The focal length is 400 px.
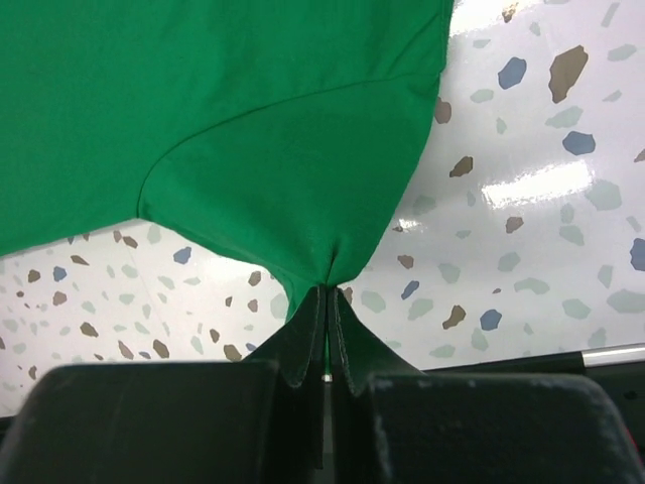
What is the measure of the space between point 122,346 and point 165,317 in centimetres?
6.5

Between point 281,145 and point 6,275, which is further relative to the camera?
point 6,275

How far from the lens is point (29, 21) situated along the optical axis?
0.868ft

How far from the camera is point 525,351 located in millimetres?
251

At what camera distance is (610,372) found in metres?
0.24

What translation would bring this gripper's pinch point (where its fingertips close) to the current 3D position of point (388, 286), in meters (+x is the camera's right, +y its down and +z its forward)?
(0.040, 0.008, 0.113)

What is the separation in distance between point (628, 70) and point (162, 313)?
0.34 m

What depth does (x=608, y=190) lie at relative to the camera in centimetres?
20.8

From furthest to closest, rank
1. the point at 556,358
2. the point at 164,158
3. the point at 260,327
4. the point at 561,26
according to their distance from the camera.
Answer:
the point at 260,327, the point at 164,158, the point at 556,358, the point at 561,26

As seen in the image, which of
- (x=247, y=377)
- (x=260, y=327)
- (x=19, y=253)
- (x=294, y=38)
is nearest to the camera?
(x=247, y=377)

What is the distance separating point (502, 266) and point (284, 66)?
0.569ft

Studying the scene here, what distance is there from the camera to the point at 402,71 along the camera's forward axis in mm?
212

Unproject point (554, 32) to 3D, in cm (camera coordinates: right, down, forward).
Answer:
(11.0, -10.6, 19.3)

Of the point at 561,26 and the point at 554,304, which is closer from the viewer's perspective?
the point at 561,26

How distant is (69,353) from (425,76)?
0.40 metres

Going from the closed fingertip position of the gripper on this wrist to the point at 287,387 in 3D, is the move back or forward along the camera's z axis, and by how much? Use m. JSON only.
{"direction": "back", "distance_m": 0.107}

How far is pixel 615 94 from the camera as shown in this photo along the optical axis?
19.4 centimetres

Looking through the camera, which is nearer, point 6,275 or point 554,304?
point 554,304

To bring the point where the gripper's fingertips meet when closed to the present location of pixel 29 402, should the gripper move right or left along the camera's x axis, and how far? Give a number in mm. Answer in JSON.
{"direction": "left", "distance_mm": 23}

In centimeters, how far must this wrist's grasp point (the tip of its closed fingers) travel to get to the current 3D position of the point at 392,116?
11.8

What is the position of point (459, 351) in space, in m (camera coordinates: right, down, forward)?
(0.086, 0.069, 0.264)

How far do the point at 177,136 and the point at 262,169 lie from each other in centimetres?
7.0

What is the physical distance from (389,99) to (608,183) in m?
0.12

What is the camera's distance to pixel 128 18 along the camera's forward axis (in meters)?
0.24

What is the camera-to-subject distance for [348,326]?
101mm

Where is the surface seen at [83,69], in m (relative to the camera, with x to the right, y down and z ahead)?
(-0.168, -0.122, 0.266)

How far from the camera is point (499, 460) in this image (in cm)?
2.9
